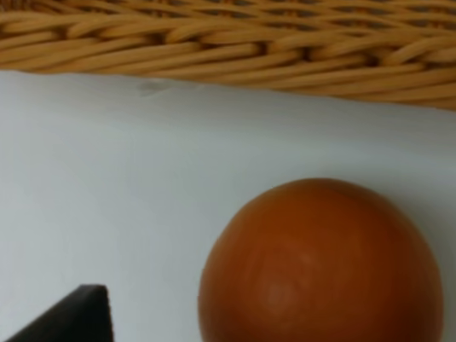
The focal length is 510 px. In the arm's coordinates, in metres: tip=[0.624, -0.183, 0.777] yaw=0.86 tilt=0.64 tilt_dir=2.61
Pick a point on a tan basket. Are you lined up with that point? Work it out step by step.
Tan basket: pixel (449, 38)
Going straight down, the gripper lands at: (294, 307)
Offset right in the picture ≈ 0.039 m
Offset up in the picture ≈ 0.063 m
Picture right, in the arm's axes = (cos(yaw), sin(yaw)) = (cos(0.86), sin(0.86)) = (0.652, 0.758)
Picture up, in the arm's axes = (-sin(yaw), cos(yaw)) = (-0.758, 0.652)
Move = offset right · picture right + offset up · picture up = 0.039 · (0.652, 0.758) + 0.063 · (-0.758, 0.652) = (-0.022, 0.071) m
New position = tip + move = (0.624, -0.183) + (-0.022, 0.071) = (0.602, -0.112) m
Distance to move = √((-0.022)² + 0.071²) = 0.074 m
Lined up (within 0.02 m)? 0.074 ≥ 0.02, so no
